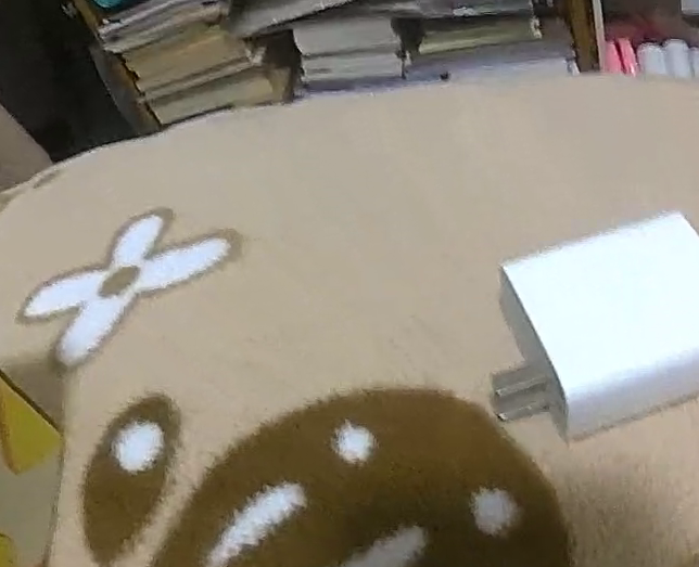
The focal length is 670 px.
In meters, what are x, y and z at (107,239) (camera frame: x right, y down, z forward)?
(-0.119, -0.026, 0.322)

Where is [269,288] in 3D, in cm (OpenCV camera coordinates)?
(-3.0, 0.2, 25.1)

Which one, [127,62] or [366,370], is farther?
[127,62]

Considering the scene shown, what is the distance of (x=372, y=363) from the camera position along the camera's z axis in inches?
8.37

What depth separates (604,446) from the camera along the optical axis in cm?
17.4

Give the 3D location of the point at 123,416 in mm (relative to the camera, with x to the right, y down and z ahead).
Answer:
(-79, 45, 222)

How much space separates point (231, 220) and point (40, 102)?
87.8 centimetres

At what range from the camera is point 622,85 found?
31.2 centimetres

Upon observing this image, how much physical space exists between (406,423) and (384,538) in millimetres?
37

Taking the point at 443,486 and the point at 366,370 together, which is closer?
the point at 443,486

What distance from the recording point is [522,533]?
0.530 ft

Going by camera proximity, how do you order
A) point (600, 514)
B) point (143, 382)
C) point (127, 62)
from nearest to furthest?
1. point (600, 514)
2. point (143, 382)
3. point (127, 62)

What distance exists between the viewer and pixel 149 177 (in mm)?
361

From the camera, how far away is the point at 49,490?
203 millimetres

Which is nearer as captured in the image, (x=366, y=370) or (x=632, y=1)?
(x=366, y=370)

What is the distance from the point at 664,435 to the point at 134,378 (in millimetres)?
180

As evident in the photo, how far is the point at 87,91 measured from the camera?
103.1 cm

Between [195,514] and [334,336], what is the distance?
75 mm

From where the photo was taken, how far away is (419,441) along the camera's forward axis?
18.8 centimetres

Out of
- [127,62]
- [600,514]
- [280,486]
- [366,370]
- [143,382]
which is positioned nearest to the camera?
[600,514]

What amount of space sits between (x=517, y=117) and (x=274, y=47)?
0.75 meters

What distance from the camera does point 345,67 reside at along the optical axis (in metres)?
0.98

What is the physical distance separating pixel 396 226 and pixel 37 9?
3.236 feet
